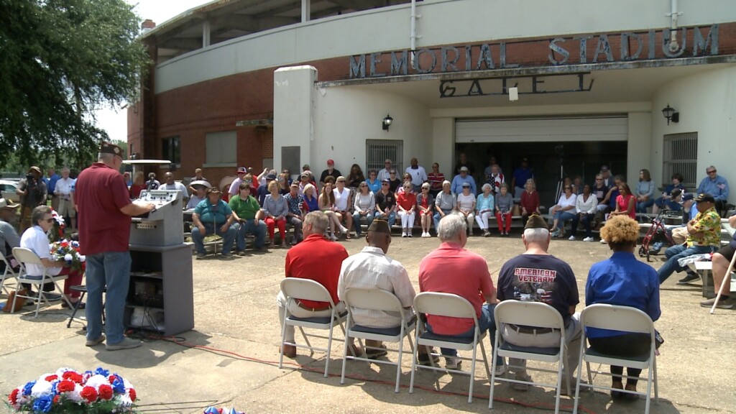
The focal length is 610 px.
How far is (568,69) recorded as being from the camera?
14133 millimetres

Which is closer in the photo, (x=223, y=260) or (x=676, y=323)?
(x=676, y=323)

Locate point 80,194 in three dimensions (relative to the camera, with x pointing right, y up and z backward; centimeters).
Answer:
(-266, 12, -568)

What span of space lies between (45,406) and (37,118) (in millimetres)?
16847

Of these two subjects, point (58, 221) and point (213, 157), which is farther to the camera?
point (213, 157)

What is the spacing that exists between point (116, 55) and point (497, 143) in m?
14.0

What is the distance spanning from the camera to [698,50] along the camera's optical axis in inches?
536

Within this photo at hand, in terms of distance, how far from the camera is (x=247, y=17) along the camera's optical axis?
24.6 meters

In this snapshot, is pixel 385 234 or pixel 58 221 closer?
pixel 385 234

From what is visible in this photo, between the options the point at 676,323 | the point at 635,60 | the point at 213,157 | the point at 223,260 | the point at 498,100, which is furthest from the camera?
the point at 213,157

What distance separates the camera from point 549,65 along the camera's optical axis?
16.3 meters

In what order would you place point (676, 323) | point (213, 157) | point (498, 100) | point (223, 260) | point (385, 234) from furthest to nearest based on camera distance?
point (213, 157) > point (498, 100) > point (223, 260) > point (676, 323) > point (385, 234)

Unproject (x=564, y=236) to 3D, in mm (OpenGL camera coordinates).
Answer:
(4628, -702, -14430)

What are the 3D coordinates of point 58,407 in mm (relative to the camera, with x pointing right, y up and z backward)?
(-1664, -1081, -3297)

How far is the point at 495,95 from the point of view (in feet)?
53.8

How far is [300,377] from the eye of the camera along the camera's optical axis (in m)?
5.12

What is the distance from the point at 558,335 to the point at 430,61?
40.9 ft

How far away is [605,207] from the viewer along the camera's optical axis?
14.1m

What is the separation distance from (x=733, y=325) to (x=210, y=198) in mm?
8906

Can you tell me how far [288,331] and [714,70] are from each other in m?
12.2

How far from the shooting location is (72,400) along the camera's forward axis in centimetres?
332

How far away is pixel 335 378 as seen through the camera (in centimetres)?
513

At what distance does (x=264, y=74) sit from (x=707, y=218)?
15770 millimetres
